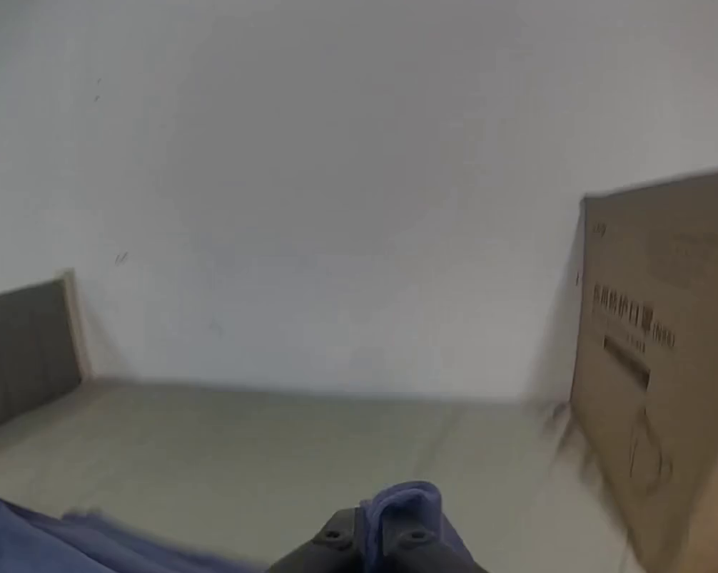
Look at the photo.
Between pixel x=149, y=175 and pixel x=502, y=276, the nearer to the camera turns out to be pixel x=502, y=276.
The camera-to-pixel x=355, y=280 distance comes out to 971 mm.
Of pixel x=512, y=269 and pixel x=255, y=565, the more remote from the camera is pixel x=512, y=269.
